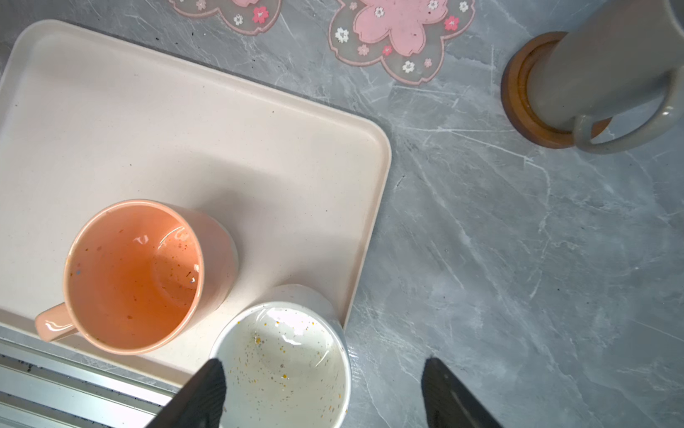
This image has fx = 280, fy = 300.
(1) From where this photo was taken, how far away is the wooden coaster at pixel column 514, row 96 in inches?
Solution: 11.3
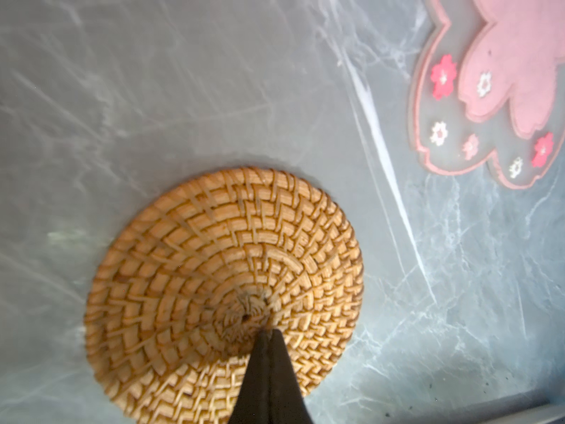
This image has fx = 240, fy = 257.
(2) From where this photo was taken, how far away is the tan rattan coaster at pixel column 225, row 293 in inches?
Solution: 3.3
